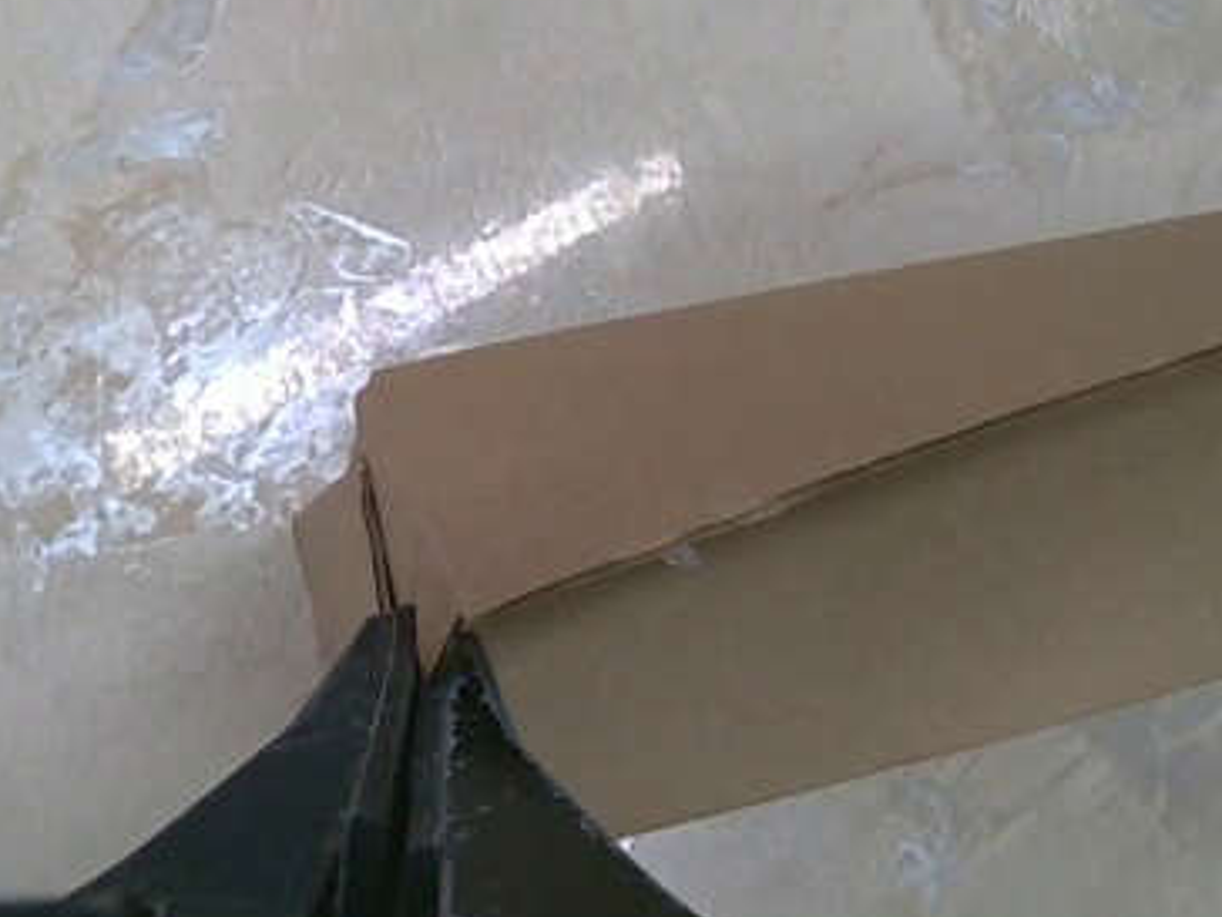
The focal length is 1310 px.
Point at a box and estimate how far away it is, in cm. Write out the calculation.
Position in the image: (777, 545)
Endpoints: (904, 271), (998, 738)
Apparent span = √((998 − 904)² + (738 − 271)²) = 476 px
True span ≈ 6.5 cm
Depth = focal length × true span / apparent span = 1310 × 6.5 / 476 = 17.9 cm
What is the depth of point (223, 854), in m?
0.084
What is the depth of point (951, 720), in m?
0.176
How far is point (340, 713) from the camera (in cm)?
11.4
